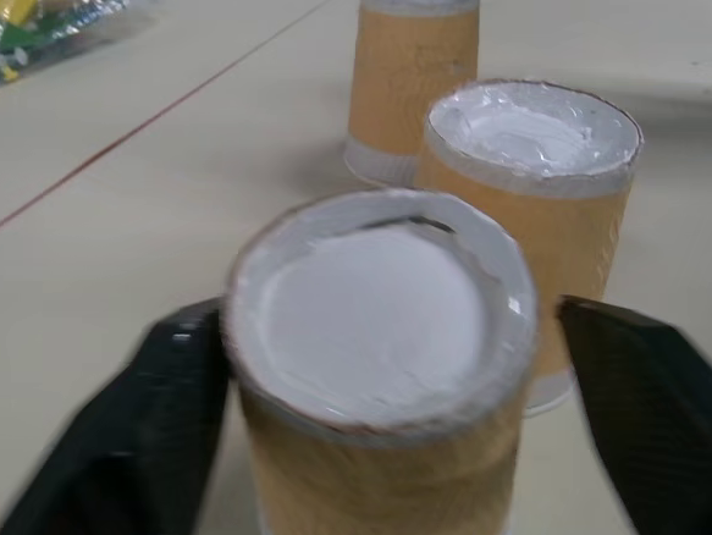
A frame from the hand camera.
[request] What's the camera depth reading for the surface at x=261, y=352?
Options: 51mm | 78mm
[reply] 78mm
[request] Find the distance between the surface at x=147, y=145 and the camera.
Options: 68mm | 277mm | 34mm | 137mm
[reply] 277mm
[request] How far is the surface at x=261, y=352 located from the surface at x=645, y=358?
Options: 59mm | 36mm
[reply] 59mm
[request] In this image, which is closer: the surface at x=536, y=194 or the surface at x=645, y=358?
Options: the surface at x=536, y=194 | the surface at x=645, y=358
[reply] the surface at x=645, y=358
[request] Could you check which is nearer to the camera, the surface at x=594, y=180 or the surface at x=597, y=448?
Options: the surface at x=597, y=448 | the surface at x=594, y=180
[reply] the surface at x=597, y=448
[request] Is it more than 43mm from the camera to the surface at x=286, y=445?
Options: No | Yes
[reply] Yes
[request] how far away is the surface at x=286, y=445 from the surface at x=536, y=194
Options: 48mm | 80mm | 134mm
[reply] 80mm
